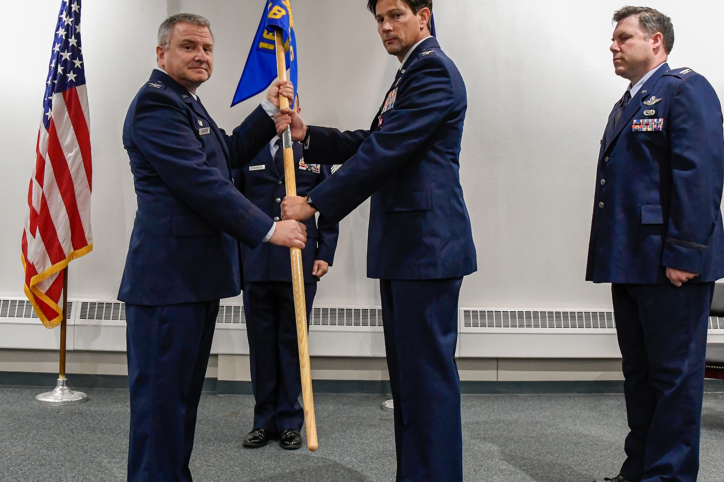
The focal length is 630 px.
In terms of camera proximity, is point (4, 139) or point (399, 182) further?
point (4, 139)

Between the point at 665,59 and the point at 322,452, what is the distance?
6.69 feet

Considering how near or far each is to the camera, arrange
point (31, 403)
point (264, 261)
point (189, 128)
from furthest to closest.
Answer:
point (31, 403)
point (264, 261)
point (189, 128)

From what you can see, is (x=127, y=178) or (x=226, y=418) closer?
(x=226, y=418)

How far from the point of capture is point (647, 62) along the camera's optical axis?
2.22 m

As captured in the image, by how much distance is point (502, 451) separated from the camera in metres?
2.71

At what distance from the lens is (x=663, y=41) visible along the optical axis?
222 centimetres

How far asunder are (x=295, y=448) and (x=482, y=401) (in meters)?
1.34

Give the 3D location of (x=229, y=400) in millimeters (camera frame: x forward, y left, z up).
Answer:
(3603, 743, -893)

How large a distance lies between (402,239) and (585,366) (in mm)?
2414

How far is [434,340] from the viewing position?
1895mm

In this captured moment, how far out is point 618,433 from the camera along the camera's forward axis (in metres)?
2.99

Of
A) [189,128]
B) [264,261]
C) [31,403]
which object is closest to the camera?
[189,128]

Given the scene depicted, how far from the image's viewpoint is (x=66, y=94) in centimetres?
350

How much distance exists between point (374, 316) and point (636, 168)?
6.49ft

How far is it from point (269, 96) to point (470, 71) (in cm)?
194

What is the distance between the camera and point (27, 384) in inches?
152

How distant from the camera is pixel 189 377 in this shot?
195 cm

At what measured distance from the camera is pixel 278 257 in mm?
2941

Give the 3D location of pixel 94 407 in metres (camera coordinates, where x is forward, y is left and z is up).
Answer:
(3.43, 1.41, -0.88)

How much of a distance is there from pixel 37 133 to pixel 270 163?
1.78 meters

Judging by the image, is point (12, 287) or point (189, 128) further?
point (12, 287)

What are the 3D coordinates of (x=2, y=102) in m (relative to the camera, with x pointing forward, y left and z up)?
(3.88, 2.18, 0.84)
